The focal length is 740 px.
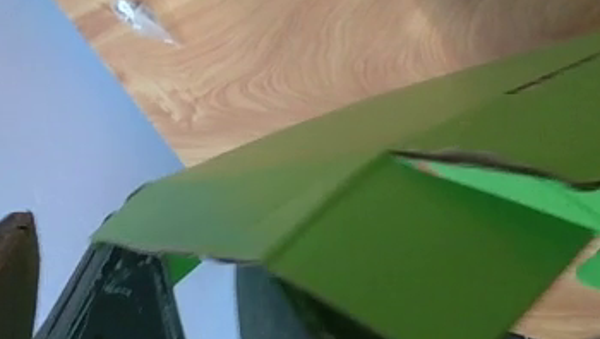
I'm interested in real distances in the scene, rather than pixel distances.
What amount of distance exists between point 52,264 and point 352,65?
1.425 feet

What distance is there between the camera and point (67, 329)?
193 mm

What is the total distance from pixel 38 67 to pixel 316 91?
0.368 m

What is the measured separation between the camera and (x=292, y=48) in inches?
14.46

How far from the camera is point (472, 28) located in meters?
0.267

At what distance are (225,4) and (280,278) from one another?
296 millimetres

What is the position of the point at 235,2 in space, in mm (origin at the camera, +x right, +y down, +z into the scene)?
(-33, -85, 374)

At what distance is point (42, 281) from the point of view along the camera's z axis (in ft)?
2.169

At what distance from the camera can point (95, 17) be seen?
0.556 meters

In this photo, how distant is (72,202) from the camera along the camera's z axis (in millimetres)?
671

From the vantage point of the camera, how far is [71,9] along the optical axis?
583 millimetres

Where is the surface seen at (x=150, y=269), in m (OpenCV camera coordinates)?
(-0.042, 0.028, 0.201)

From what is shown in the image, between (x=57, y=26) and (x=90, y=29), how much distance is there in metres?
0.086

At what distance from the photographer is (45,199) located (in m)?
0.658

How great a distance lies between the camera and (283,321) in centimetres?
9.5

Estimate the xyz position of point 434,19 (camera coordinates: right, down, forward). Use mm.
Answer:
(46, -54, 277)
